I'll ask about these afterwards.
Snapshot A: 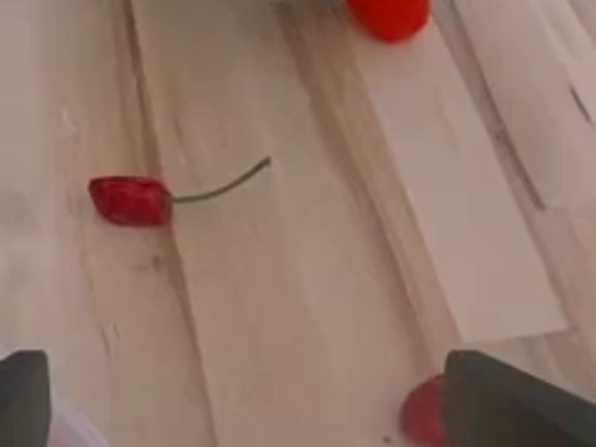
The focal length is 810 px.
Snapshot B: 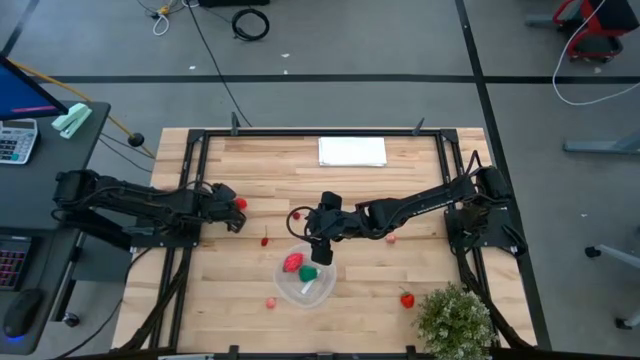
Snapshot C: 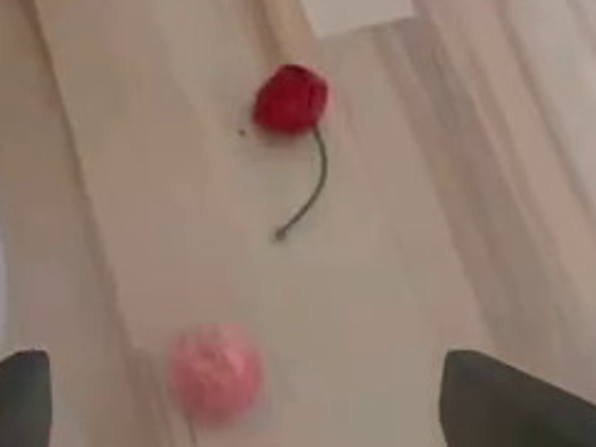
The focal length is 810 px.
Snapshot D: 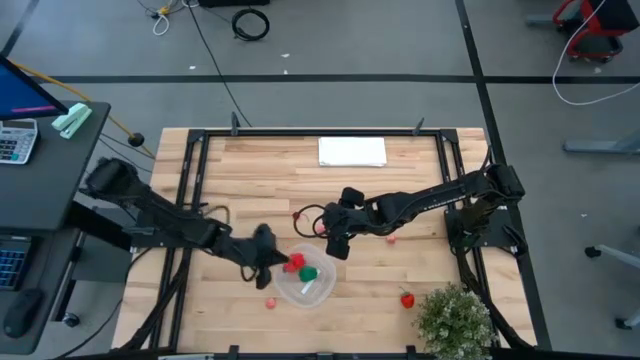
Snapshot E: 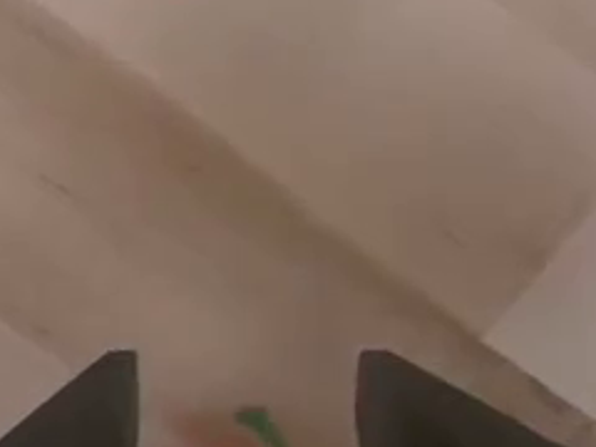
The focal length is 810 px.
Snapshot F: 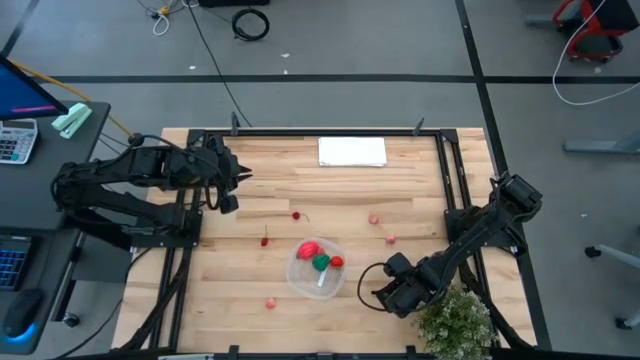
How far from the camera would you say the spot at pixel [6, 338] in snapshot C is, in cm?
23.4 cm.

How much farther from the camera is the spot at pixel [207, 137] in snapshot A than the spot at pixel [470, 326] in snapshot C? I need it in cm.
5.4 cm.

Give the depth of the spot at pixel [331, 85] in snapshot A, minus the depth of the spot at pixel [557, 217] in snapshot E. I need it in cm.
20.7 cm.

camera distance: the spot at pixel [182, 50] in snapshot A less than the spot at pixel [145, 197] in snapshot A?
No.

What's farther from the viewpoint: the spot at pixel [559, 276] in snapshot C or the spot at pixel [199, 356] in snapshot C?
The spot at pixel [559, 276] in snapshot C.

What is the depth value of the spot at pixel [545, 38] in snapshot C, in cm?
31.2 cm.

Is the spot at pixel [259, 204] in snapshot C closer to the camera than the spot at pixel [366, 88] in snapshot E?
No.

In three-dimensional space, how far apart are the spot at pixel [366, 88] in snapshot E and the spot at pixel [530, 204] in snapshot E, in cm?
3.4 cm.

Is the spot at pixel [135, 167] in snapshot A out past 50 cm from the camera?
No.

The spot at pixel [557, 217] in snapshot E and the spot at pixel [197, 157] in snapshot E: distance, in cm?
6.1 cm.

